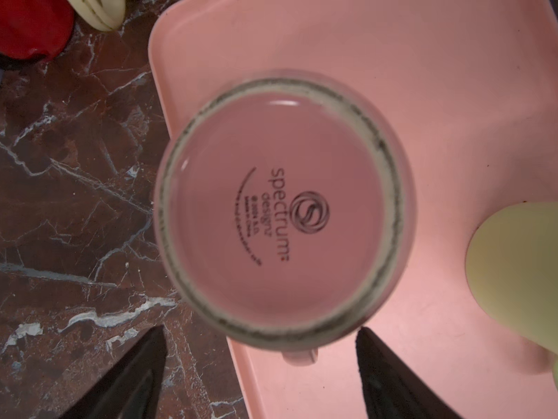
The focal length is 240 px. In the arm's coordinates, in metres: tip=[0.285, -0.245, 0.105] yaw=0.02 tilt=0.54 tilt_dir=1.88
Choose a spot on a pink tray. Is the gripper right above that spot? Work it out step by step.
Pink tray: at (465, 70)
Going straight down, the gripper lands at: (280, 282)
Error right in the picture: about 0.133 m
Error up in the picture: about 0.144 m
Picture right, in the arm's axes = (cos(yaw), sin(yaw)) = (cos(0.02), sin(0.02)) = (1.000, 0.020)
Picture up, in the arm's axes = (-sin(yaw), cos(yaw)) = (-0.020, 1.000)
Move = error right * picture right + error up * picture up = 0.133 * (1.000, 0.020) + 0.144 * (-0.020, 1.000) = (0.130, 0.147) m
Target = tip + move = (0.285, -0.245) + (0.130, 0.147) = (0.415, -0.098) m
Length of the move = sqrt(0.130^2 + 0.147^2) = 0.196 m
Lined up (within 0.02 m)? 0.196 >= 0.02, so no
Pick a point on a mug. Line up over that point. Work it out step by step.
Mug: at (284, 214)
Going straight down, the gripper lands at: (280, 282)
Error right in the picture: about 0.011 m
Error up in the picture: about 0.048 m
Picture right, in the arm's axes = (cos(yaw), sin(yaw)) = (cos(0.02), sin(0.02)) = (1.000, 0.020)
Picture up, in the arm's axes = (-sin(yaw), cos(yaw)) = (-0.020, 1.000)
Move = error right * picture right + error up * picture up = 0.011 * (1.000, 0.020) + 0.048 * (-0.020, 1.000) = (0.010, 0.048) m
Target = tip + move = (0.285, -0.245) + (0.010, 0.048) = (0.295, -0.197) m
Length of the move = sqrt(0.010^2 + 0.048^2) = 0.049 m
Lined up already (within 0.02 m)? 0.049 >= 0.02, so no
